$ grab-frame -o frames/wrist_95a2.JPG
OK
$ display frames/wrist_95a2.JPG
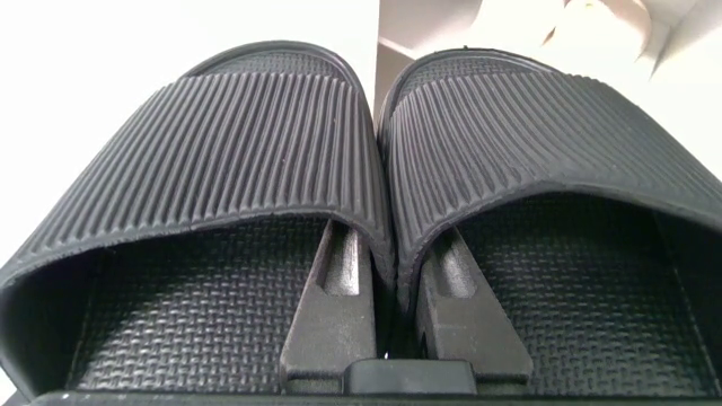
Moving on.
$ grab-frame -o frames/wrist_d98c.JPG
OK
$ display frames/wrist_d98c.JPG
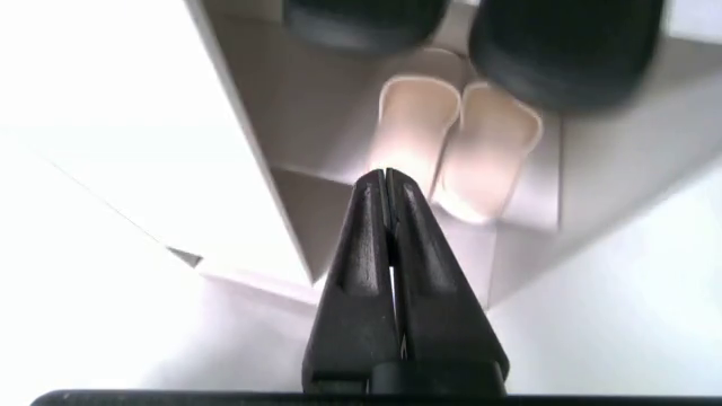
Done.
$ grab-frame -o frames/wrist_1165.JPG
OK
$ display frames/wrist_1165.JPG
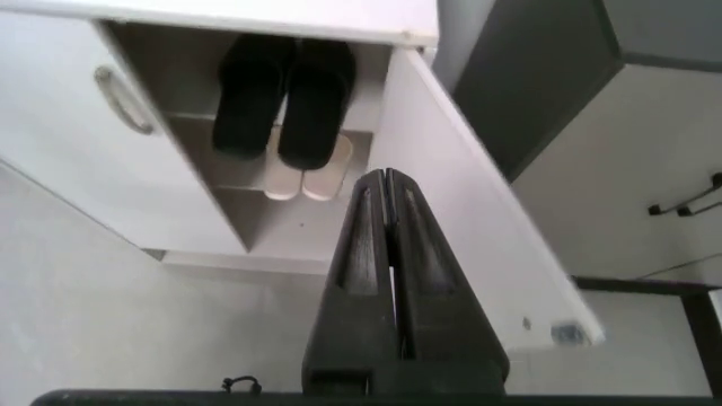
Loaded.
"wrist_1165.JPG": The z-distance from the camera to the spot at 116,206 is seventy-five centimetres.
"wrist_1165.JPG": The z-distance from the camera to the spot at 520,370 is one hundred four centimetres.
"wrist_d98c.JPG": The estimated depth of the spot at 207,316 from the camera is seventy-two centimetres.
